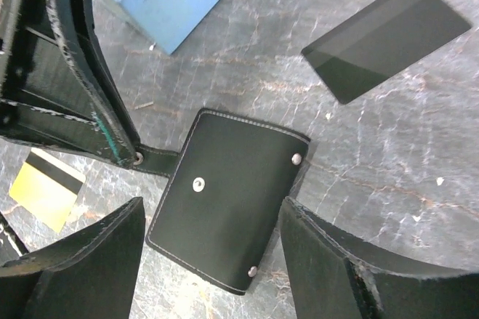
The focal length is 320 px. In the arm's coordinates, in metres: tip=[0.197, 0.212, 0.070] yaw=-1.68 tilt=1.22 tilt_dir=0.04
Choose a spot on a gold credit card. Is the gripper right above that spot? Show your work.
Gold credit card: at (48, 182)
Going straight down, the gripper lands at: (242, 216)
Error right in the picture ~ -0.192 m
Error up in the picture ~ 0.043 m
Picture right, in the arm's axes = (cos(yaw), sin(yaw)) = (cos(-1.68), sin(-1.68)) = (-0.109, -0.994)
Picture up, in the arm's axes = (-sin(yaw), cos(yaw)) = (0.994, -0.109)
Move = error right * picture right + error up * picture up = -0.192 * (-0.109, -0.994) + 0.043 * (0.994, -0.109) = (0.064, 0.186) m
New position = tip + move = (0.197, 0.212) + (0.064, 0.186) = (0.261, 0.398) m
Length of the move = sqrt(0.064**2 + 0.186**2) = 0.197 m
Lined up (within 0.02 m)? 0.197 >= 0.02, so no
